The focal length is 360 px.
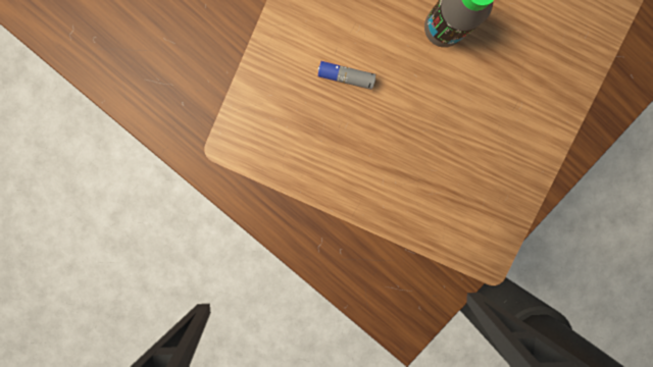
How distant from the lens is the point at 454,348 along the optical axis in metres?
1.30

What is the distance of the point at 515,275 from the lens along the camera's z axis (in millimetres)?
1288

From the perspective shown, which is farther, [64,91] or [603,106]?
[64,91]

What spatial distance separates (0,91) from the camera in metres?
1.20

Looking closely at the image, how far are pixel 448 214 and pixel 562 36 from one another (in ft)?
0.82

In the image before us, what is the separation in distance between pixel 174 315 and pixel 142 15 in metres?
1.12

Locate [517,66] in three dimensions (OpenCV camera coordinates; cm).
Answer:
(22.8, -13.9, 43.5)

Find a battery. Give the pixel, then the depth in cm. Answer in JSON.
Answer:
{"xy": [346, 74], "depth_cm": 41.3}

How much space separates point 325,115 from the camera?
0.43m

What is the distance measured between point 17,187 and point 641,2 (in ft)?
5.35

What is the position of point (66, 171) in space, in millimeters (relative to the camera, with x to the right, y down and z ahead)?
(-870, -39, 1223)

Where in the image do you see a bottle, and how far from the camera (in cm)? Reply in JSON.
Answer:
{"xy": [455, 19], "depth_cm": 35.9}

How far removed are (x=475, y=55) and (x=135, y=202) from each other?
1.17 m

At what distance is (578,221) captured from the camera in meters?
1.28

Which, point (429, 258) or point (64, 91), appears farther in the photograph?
point (64, 91)

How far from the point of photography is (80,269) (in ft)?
4.10

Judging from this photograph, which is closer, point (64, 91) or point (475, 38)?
point (475, 38)

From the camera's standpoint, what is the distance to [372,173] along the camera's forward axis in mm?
441

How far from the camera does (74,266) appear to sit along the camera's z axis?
4.098 feet
